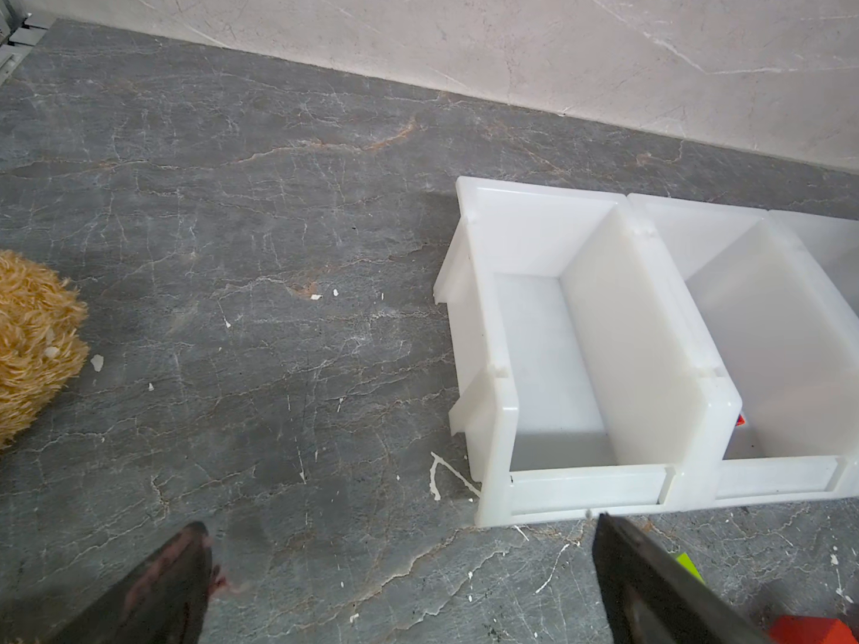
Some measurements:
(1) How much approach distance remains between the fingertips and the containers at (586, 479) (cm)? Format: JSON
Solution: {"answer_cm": 8.6}
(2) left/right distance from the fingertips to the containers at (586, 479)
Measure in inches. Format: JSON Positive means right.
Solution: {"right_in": 3.6}
